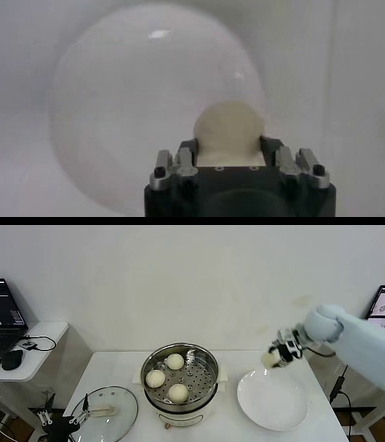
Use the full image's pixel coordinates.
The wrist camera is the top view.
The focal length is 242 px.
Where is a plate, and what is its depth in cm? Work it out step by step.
Location: (131, 104)
Endpoints: (61, 165), (228, 30)
Size in pixels = √((228 − 61)² + (165 − 30)²) = 215 px
Physical size ≈ 30.2 cm
Distance from the camera = focal length × physical size ÷ size in pixels = 242 × 30.2 ÷ 215 = 34.0 cm
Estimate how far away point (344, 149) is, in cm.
50.2
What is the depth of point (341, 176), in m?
0.50
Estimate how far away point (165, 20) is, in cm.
35.5
